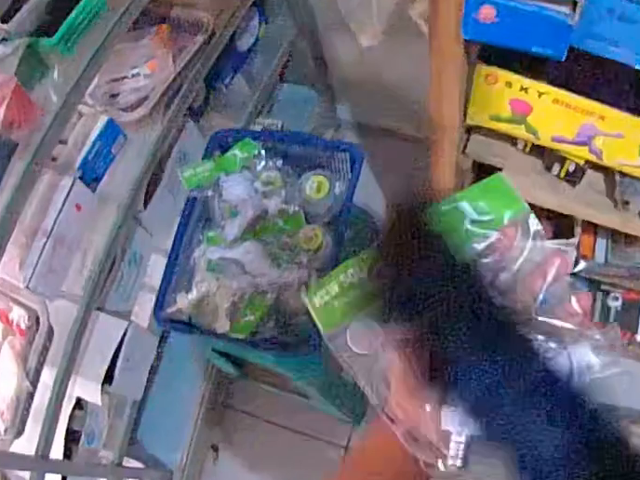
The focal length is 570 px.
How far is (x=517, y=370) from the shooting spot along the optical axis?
35.2cm

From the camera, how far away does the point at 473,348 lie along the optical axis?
1.186 ft

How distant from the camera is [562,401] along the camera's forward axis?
0.340m

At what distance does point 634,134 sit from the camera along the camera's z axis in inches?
21.72

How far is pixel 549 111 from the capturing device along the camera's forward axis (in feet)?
1.980

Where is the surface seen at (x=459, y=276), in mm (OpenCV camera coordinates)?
(93, 24, 374)

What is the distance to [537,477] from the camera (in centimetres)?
32.9

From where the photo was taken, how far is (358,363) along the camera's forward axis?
37.1cm

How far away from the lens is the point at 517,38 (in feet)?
1.554

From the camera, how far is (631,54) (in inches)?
17.94
